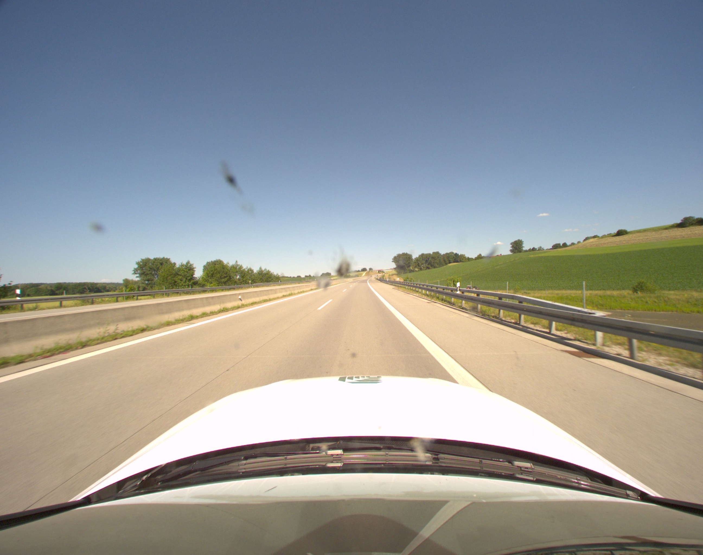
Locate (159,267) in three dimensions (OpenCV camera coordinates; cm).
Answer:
(-2816, -119, 3768)

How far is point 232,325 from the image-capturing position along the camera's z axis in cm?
894

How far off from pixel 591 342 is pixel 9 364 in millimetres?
11490

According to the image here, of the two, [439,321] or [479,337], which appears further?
[439,321]

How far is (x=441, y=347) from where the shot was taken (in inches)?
224

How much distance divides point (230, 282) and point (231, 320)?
42490 mm

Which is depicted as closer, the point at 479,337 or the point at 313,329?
the point at 479,337

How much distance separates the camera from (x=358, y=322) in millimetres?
8924

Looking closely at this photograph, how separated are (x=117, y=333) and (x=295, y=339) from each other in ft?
16.5

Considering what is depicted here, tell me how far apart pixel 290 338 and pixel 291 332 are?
2.84 feet

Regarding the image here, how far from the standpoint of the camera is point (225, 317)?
35.8 feet

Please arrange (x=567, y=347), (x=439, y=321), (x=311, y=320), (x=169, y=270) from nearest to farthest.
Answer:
1. (x=567, y=347)
2. (x=439, y=321)
3. (x=311, y=320)
4. (x=169, y=270)

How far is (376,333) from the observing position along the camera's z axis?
7.20 m

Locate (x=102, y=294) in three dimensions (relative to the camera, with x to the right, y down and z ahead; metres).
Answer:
(-19.40, 1.37, 20.11)

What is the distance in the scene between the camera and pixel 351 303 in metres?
16.2

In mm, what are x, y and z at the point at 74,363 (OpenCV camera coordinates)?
(-5235, 1608, 4883)

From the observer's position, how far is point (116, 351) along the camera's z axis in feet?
18.7

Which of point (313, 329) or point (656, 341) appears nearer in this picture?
point (656, 341)

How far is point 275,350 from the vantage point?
18.2ft

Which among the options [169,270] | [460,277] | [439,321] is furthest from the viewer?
[169,270]

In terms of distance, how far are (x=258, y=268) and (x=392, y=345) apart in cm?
7054

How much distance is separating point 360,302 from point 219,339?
10392mm

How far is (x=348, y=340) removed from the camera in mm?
6362
